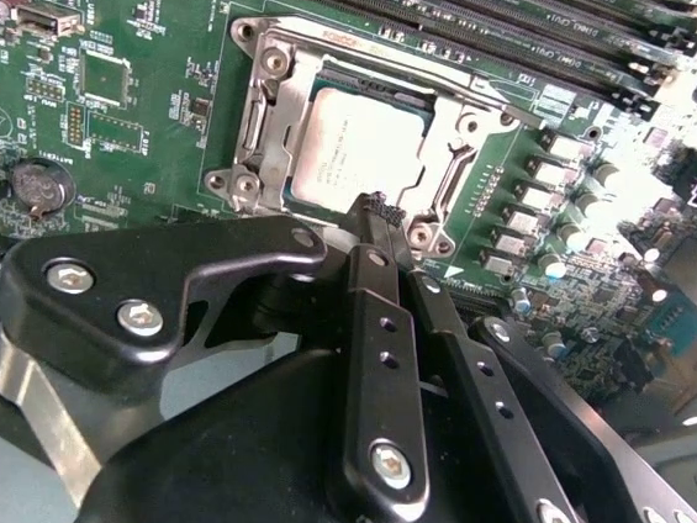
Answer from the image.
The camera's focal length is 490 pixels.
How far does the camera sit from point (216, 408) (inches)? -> About 2.7 in.
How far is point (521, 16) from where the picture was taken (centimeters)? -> About 15.2 cm.
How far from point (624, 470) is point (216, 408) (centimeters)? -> About 7.3 cm.
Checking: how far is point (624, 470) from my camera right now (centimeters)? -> About 8.8 cm.
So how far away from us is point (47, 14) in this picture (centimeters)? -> About 14.4 cm.
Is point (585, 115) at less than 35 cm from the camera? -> Yes.
